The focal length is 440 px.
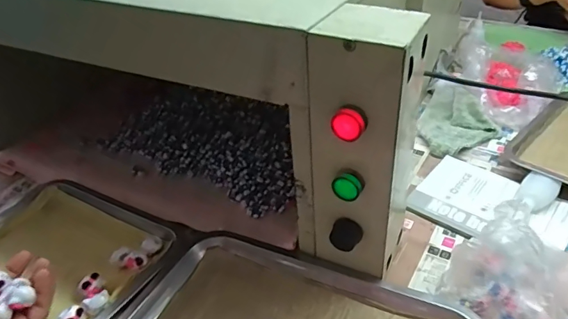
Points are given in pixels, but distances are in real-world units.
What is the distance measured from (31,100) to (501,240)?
29.79 inches

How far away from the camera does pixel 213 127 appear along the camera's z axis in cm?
71.5

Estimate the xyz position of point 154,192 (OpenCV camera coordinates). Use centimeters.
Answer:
(-18.1, 4.9, 64.9)

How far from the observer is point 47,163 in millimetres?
755

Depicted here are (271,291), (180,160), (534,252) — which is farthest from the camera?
(180,160)

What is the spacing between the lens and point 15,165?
753mm

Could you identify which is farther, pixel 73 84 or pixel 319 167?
pixel 73 84

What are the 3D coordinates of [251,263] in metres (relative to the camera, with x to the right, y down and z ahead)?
(-0.035, 0.121, 0.515)

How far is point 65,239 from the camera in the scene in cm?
62.1

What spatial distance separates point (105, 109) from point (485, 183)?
621 millimetres

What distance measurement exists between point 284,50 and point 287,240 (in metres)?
0.24

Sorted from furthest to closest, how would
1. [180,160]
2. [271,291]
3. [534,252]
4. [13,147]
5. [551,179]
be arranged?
1. [13,147]
2. [180,160]
3. [551,179]
4. [271,291]
5. [534,252]

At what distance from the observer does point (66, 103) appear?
2.641ft

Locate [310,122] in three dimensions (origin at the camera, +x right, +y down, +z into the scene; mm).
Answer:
(26, -32, 399)

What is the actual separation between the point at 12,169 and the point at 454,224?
26.86 inches

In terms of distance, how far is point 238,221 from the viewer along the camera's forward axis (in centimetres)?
56.0

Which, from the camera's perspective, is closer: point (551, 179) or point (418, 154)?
point (551, 179)

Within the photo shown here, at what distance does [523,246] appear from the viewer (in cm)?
39.6

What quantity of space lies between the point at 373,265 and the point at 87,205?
0.41m

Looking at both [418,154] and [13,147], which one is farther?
[13,147]

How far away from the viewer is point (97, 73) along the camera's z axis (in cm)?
80.4

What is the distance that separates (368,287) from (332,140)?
23.3 cm

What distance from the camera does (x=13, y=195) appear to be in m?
0.69
